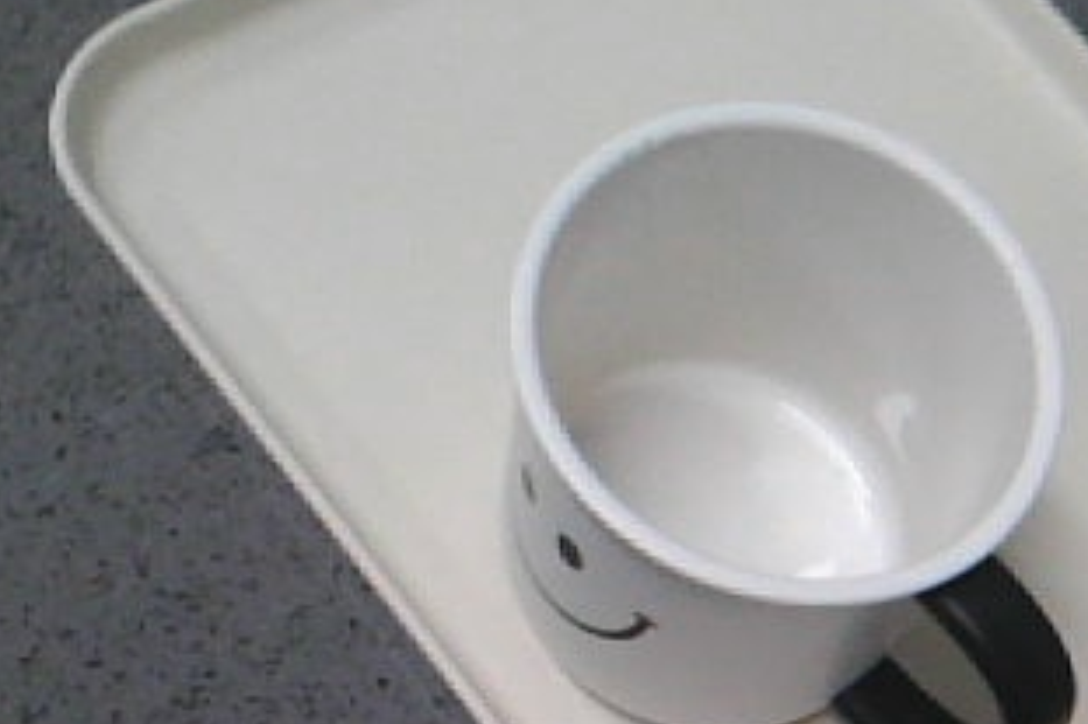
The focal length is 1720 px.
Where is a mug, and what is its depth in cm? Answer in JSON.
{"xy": [785, 348], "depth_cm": 35.0}
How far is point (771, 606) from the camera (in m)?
0.269
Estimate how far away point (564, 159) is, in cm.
39.3
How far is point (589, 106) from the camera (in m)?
0.400
